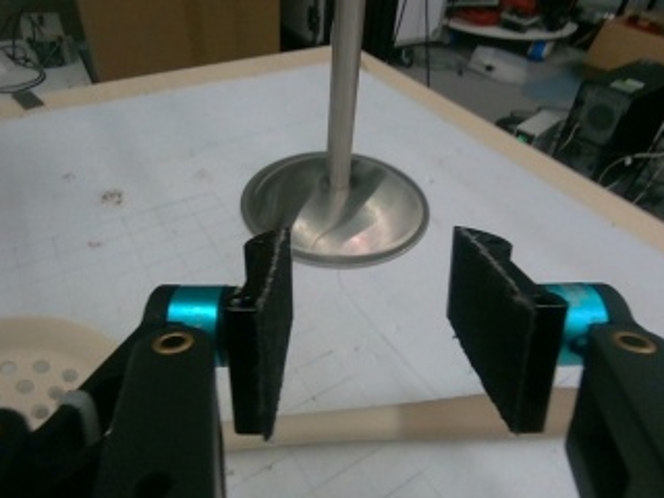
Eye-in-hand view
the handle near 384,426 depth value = 219 mm
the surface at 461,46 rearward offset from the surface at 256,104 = 2172 mm
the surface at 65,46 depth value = 1897 mm
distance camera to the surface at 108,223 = 326 mm
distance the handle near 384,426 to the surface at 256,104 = 373 mm
